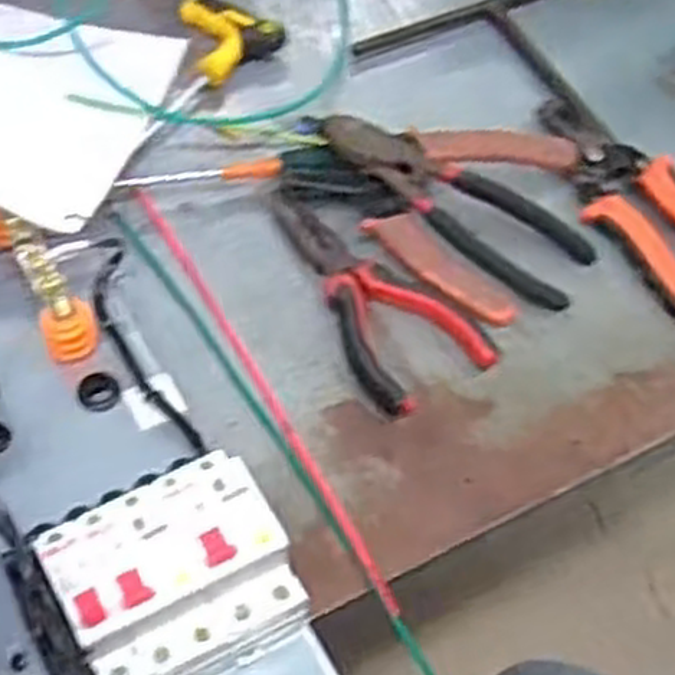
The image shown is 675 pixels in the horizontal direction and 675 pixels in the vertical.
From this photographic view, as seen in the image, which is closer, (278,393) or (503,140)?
(278,393)

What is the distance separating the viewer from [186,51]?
0.69 metres

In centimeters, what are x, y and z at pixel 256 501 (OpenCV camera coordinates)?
(-3.2, 6.5, 42.8)

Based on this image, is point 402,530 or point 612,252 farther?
point 612,252

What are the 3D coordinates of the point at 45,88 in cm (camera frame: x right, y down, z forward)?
(-17.1, -14.6, 62.8)

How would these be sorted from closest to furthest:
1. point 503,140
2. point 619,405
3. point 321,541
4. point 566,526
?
point 321,541, point 619,405, point 503,140, point 566,526

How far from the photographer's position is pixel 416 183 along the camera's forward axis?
0.59m

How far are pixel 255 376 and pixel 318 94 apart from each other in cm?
20.6

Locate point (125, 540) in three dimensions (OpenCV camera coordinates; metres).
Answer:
(-0.083, 0.080, 0.416)

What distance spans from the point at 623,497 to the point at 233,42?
0.74m

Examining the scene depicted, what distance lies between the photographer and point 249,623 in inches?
16.73

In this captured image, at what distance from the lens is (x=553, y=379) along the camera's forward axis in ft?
1.85

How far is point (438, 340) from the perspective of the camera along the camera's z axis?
0.57 metres

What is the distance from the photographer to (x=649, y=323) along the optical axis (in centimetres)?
58.5

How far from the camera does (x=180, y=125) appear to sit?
25.31 inches

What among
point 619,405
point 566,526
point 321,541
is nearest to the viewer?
point 321,541

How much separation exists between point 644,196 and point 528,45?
0.14 meters

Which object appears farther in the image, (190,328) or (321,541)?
(190,328)

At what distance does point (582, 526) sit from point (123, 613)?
862mm

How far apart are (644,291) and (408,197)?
0.436 feet

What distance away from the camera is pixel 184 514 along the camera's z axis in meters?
0.42

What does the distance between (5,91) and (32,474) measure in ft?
0.79

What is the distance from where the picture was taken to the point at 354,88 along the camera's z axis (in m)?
0.68
